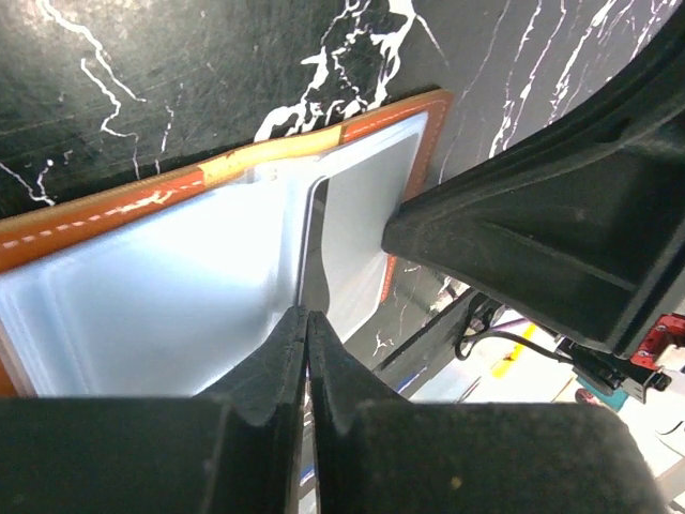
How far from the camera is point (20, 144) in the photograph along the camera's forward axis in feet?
0.24

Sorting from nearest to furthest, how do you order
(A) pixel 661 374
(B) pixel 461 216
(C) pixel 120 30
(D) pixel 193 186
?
(C) pixel 120 30, (D) pixel 193 186, (B) pixel 461 216, (A) pixel 661 374

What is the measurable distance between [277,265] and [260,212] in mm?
22

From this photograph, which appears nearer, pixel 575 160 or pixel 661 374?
pixel 575 160

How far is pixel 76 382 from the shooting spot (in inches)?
3.88

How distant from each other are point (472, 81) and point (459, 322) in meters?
0.29

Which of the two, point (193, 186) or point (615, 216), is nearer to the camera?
point (193, 186)

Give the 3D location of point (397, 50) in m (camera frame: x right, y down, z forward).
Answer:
(0.015, -0.058, 0.132)

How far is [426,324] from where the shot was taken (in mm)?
356

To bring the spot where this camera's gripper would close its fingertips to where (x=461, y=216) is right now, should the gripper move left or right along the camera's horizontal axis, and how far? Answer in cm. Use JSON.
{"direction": "right", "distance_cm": 5.2}

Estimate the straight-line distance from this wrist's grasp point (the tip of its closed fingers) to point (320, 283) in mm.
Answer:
14

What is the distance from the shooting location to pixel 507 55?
18.2 cm

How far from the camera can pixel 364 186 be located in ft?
0.48

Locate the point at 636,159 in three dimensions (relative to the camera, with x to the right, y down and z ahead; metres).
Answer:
(0.079, -0.026, 0.129)

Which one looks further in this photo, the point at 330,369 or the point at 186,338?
the point at 186,338

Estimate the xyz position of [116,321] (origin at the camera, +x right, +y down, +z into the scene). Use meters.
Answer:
(-0.050, 0.014, 0.099)

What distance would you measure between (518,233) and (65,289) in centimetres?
13.0

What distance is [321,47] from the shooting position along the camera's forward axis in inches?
4.33

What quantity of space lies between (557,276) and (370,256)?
2.52 inches

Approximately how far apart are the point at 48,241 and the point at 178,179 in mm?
28

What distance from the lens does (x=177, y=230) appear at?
0.328 ft

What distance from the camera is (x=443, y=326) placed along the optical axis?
0.39 m

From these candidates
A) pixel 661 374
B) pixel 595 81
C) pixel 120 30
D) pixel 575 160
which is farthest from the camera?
pixel 661 374

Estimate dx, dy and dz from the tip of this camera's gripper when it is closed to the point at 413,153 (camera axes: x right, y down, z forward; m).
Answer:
(0.037, -0.055, 0.014)

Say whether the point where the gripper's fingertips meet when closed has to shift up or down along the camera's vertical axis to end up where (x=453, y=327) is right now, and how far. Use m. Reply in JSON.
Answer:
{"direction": "down", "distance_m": 0.043}

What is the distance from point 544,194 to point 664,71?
41mm

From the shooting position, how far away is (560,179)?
141mm
